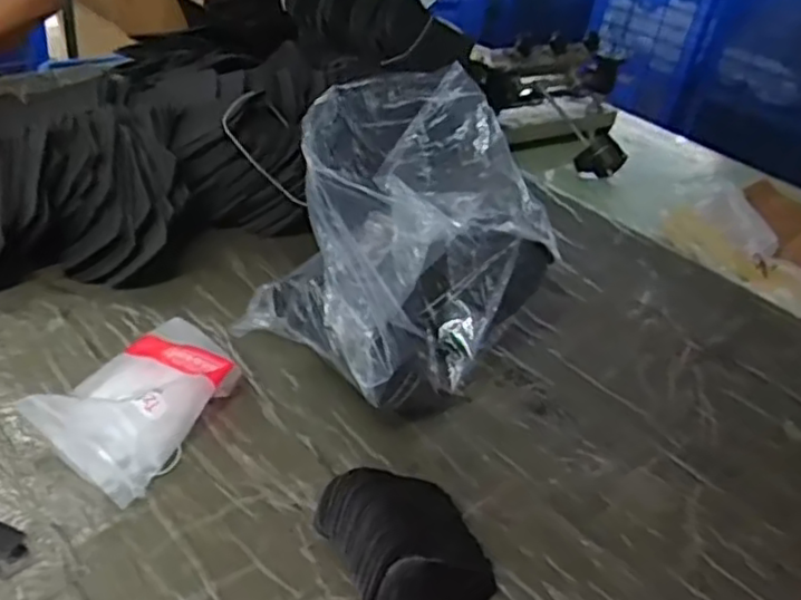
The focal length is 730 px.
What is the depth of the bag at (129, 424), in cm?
58.7
